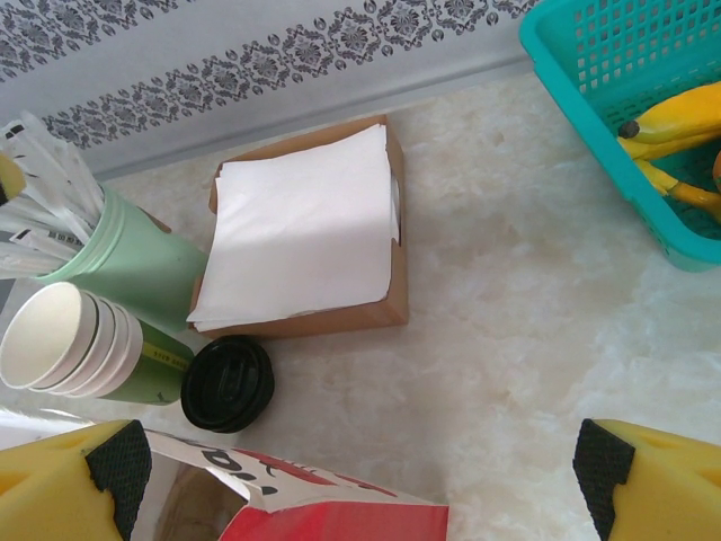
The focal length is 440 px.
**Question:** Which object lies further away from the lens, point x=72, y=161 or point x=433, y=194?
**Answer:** point x=433, y=194

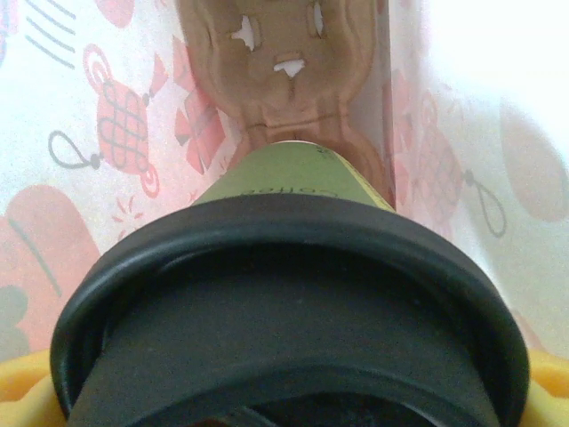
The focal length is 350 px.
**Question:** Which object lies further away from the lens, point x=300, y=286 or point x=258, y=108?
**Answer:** point x=258, y=108

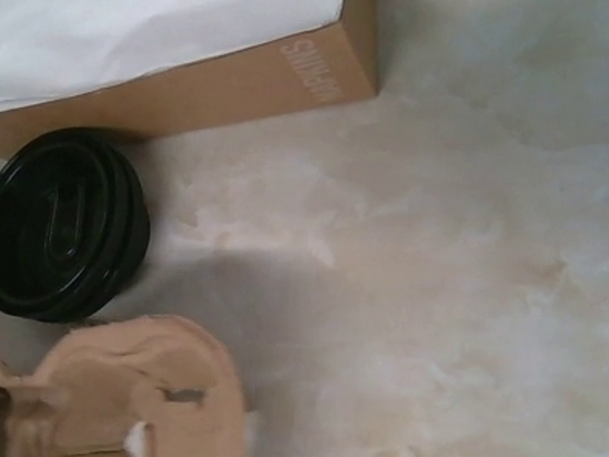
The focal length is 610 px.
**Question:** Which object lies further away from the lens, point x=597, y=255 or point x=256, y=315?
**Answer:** point x=256, y=315

